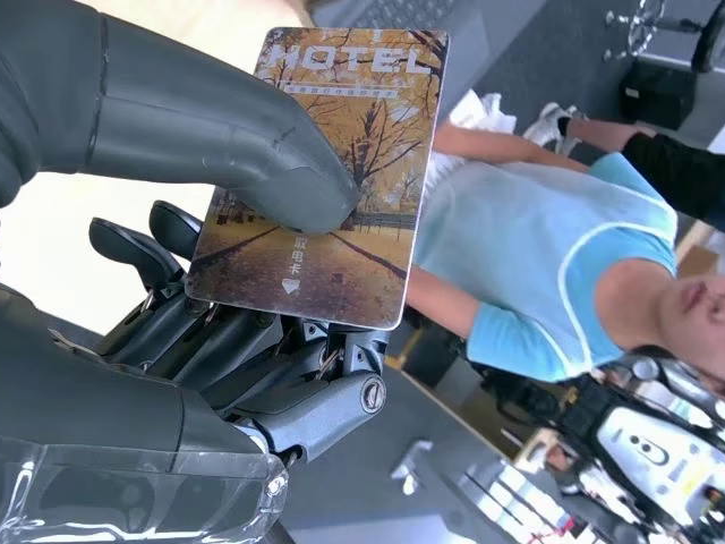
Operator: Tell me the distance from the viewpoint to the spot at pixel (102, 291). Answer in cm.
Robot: 43.7 centimeters
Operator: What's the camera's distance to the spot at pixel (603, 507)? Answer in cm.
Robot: 187.4 centimeters
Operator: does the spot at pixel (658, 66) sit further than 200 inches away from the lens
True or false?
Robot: false
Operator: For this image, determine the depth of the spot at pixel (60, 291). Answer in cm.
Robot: 40.9 centimeters
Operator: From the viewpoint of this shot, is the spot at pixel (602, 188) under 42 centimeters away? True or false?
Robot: false
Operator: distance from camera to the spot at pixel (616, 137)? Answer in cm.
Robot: 223.7 centimeters
